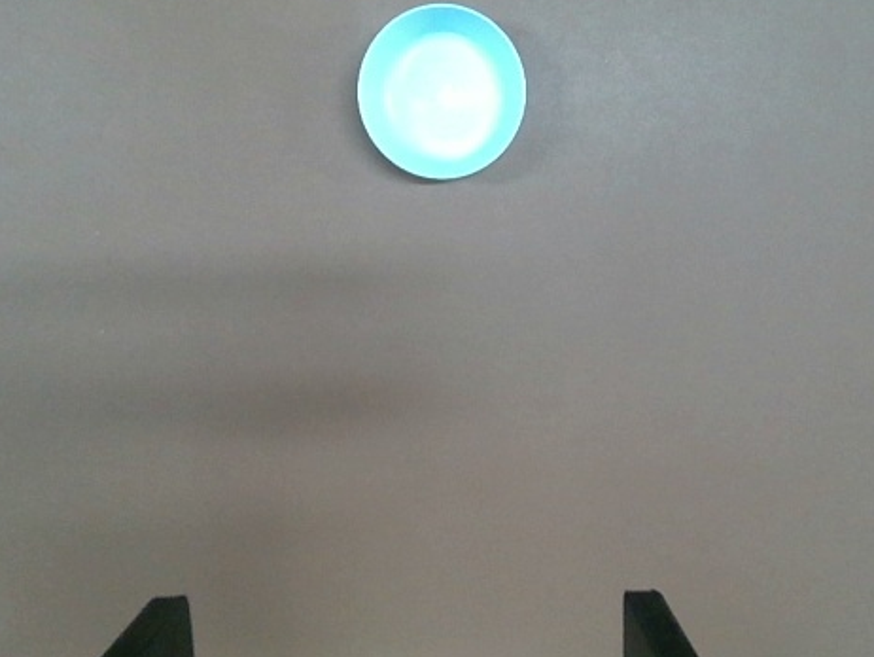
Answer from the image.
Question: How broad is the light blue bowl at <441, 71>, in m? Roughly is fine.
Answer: roughly 0.12 meters

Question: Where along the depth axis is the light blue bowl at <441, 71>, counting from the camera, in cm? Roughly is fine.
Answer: roughly 56 centimeters

